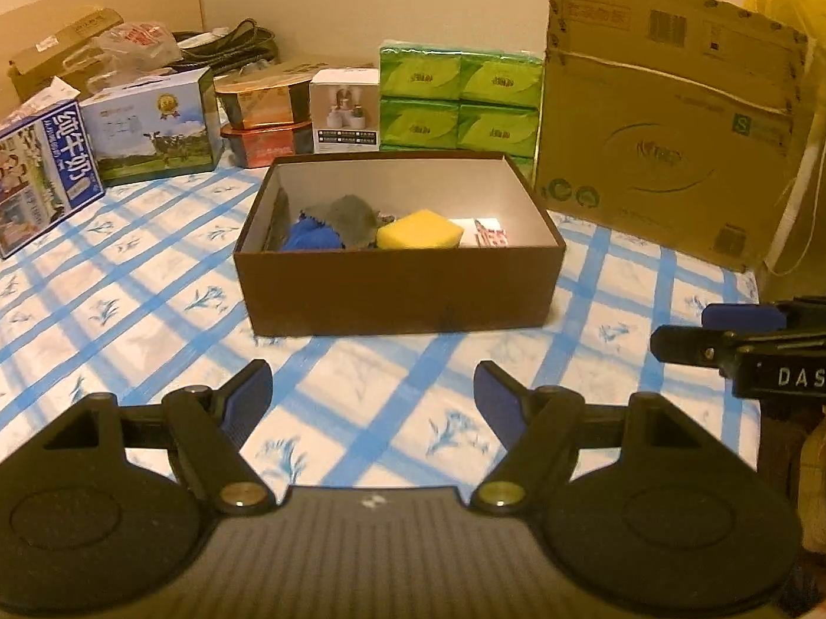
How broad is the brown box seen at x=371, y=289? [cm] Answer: Looks like 35 cm.
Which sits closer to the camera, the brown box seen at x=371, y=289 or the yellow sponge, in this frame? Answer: The brown box is closest.
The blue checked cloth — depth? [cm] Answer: It's 55 cm away.
